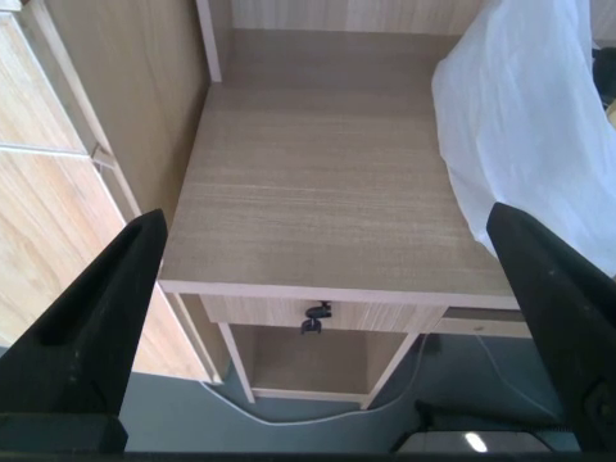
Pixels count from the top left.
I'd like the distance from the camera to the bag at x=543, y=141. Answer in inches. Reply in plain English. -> The distance between the lens and the bag at x=543, y=141 is 15.3 inches.
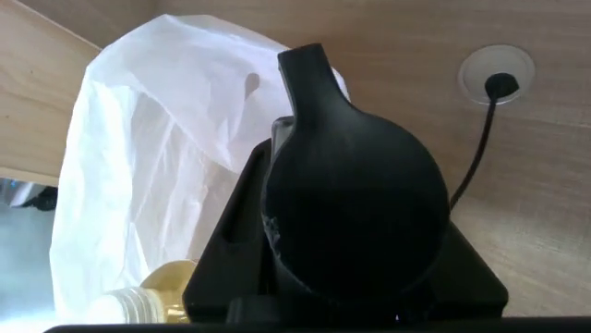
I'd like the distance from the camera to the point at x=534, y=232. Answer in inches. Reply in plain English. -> The distance between the lens and the point at x=534, y=232 is 8.6 inches.
